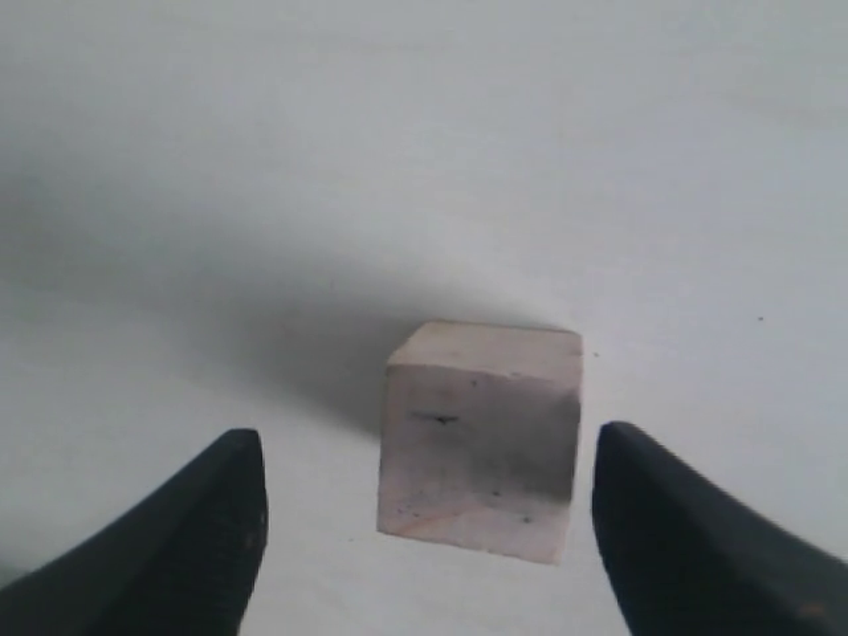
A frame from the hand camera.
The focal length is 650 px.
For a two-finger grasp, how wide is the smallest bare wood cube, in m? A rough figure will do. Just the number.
0.04
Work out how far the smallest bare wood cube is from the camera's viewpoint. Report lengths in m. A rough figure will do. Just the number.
0.13
